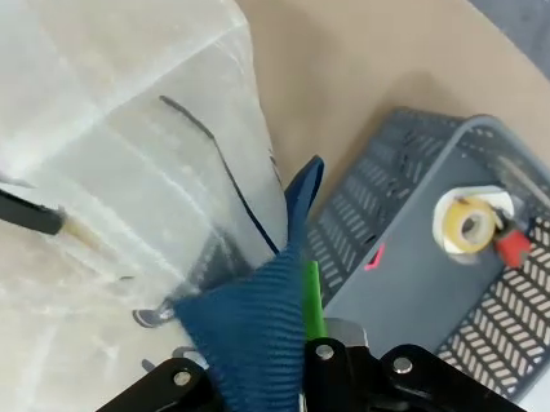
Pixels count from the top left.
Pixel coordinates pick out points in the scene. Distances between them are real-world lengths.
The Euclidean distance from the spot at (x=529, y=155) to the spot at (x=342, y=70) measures 17.1 centimetres.
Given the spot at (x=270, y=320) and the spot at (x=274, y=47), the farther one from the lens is the spot at (x=274, y=47).
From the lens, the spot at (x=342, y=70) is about 37.0 centimetres away.
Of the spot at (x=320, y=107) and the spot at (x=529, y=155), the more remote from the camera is the spot at (x=320, y=107).
